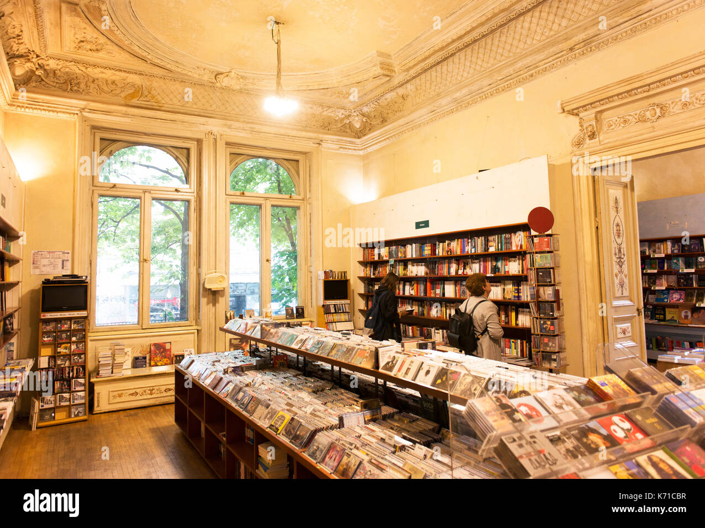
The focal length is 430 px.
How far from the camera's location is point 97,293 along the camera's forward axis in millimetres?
6583

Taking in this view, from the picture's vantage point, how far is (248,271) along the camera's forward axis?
770 cm

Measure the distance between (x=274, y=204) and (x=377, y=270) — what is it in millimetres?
2269

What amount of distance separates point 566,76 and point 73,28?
236 inches

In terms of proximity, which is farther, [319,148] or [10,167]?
[319,148]

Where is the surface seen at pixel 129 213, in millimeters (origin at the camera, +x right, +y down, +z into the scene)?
(-3581, -817, 6866)

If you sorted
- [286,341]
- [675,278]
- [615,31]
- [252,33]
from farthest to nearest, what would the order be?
[675,278]
[252,33]
[615,31]
[286,341]

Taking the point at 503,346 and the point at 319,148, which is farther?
the point at 319,148

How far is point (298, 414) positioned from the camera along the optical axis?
2.79m

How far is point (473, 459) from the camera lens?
1.66m

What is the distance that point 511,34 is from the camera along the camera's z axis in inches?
206

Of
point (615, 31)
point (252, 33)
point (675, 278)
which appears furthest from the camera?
point (675, 278)

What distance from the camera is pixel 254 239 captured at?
7.80m

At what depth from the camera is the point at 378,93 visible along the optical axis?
7.23 metres

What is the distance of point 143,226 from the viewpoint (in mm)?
6912

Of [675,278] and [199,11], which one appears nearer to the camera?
[199,11]

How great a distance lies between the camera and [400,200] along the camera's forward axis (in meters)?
7.03

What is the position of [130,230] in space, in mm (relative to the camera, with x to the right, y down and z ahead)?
(-3566, -541, 6854)

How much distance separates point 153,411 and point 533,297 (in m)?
5.26

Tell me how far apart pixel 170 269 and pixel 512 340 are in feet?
17.7

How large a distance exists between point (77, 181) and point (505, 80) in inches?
244

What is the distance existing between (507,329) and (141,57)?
6.25 meters

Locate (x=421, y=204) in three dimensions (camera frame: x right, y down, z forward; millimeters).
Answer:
(1064, -908, 6538)
